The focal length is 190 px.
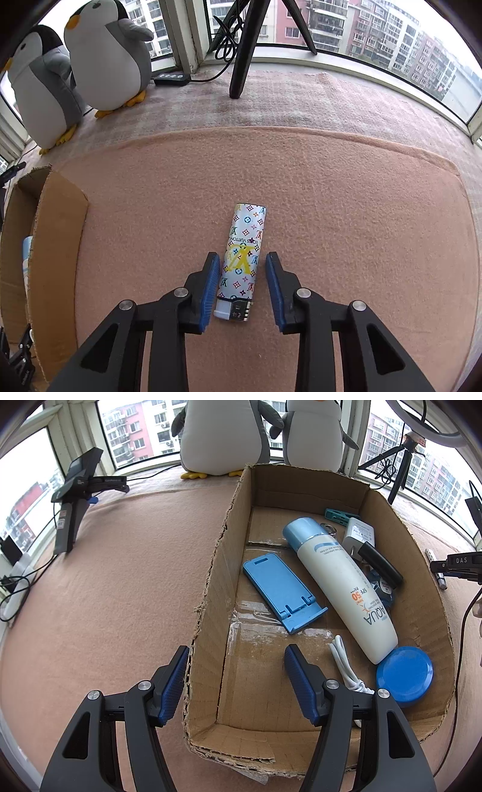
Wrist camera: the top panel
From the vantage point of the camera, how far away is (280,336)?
0.10 metres

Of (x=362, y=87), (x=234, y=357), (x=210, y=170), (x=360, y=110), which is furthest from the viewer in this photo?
(x=362, y=87)

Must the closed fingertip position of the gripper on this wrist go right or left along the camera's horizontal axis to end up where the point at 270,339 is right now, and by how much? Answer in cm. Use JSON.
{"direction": "right", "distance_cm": 1.8}

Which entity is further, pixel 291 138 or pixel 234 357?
pixel 291 138

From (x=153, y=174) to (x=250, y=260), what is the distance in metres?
0.12

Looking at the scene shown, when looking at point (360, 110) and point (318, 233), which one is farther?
point (360, 110)

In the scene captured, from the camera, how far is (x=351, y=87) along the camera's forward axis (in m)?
0.21

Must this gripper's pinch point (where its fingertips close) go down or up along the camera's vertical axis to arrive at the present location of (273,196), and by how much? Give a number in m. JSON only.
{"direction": "up", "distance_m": 0.047}

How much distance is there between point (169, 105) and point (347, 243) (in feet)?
0.83

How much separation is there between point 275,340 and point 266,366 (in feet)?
0.07

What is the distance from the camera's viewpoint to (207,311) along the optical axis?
0.08m

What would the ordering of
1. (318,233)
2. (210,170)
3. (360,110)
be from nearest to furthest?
1. (318,233)
2. (210,170)
3. (360,110)

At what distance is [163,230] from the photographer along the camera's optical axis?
13.8cm

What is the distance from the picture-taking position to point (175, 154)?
16.6cm

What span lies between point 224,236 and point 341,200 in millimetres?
100

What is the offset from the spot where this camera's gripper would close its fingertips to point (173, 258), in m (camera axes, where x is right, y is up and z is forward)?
(-0.053, 0.000, 0.000)

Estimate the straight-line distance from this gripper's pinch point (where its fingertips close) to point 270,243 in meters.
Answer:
0.02

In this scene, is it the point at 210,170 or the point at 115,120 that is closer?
the point at 210,170

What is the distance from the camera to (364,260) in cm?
12.0

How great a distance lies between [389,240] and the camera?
0.405 ft

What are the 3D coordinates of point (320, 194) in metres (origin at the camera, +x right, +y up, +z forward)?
(0.065, 0.012, 0.143)

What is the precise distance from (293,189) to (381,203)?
89 mm

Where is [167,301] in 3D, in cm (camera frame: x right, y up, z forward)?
(-3.3, -4.1, 7.0)

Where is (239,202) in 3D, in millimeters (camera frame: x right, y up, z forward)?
(-2, 5, 144)

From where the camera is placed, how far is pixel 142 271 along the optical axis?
126 mm

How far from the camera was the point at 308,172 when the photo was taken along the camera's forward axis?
0.15m

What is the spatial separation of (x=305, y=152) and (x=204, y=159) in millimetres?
94
